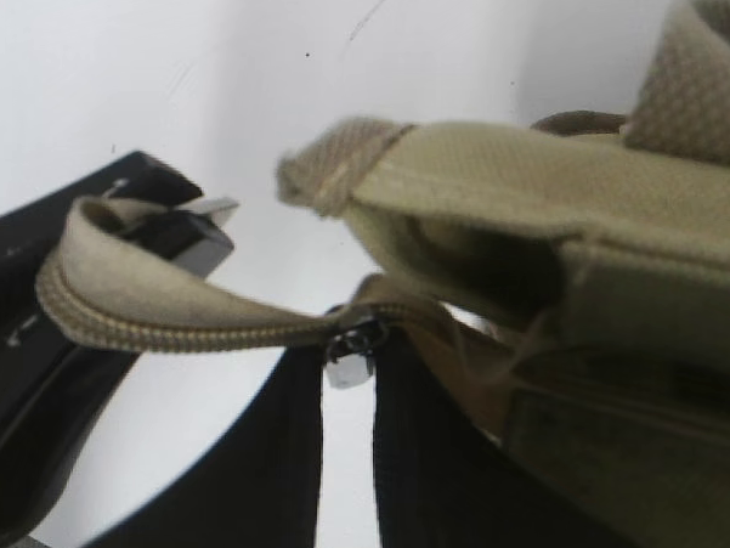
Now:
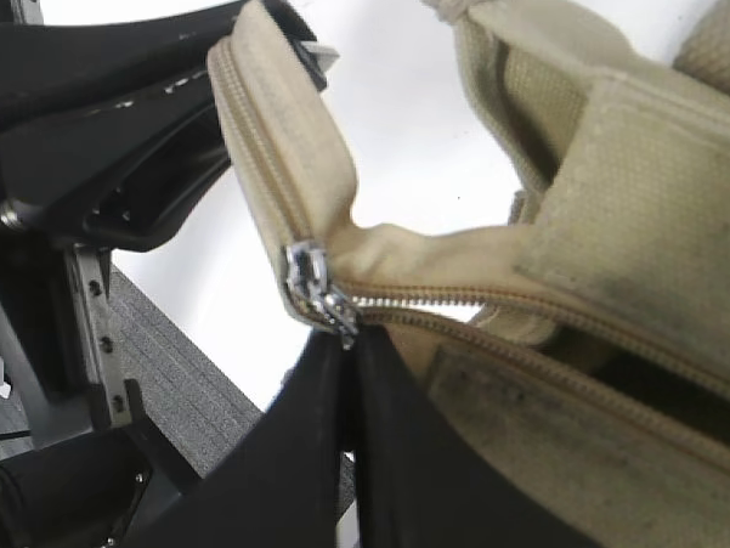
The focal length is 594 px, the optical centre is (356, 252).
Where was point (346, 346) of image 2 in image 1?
on the gripper
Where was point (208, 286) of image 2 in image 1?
[100, 492]
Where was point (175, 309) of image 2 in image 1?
[66, 532]
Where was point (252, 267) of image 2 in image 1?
[148, 454]
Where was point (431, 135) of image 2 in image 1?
[312, 250]
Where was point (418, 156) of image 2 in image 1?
[304, 276]
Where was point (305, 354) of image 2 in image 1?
on the gripper
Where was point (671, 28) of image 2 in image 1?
[519, 86]
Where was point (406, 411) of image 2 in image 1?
on the gripper
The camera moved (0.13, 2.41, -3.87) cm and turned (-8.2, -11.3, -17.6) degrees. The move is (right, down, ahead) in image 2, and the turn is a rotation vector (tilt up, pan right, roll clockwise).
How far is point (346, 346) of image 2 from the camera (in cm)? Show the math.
Same point in image 1: it moves with the camera, so can't triangulate
Depth ≈ 10.8 cm
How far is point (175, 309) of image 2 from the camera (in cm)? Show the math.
Same point in image 1: (66, 532)
Lens distortion: small
Without the rotation = (66, 532) rotated by (8.2, 11.3, 17.6) degrees = (159, 347)
Parallax in y = 347 - 309 = 38 px
Pixels from centre = 347 - 252 = 95 px
Depth = (focal length · move down - pixels from centre · move ahead) / parallax = (594 · 2.41 - 95 · (-3.87)) / 38 = (1431.54 - (-367.65)) / 38 = 1799.19 / 38 = 47.3 cm
